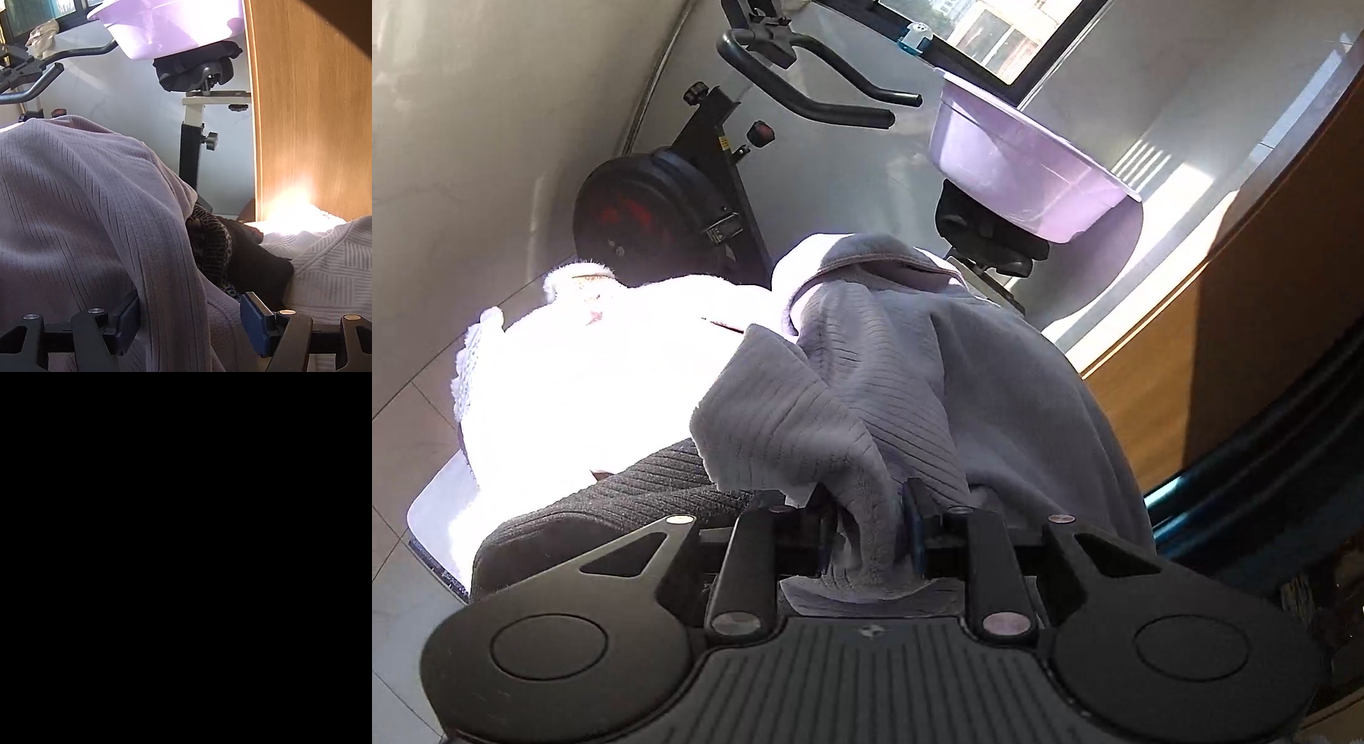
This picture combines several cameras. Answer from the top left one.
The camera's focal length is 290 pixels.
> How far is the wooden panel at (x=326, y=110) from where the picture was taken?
43.2 centimetres
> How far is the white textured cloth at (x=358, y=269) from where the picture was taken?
31.3 centimetres
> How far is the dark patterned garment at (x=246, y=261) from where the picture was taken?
35.4 centimetres
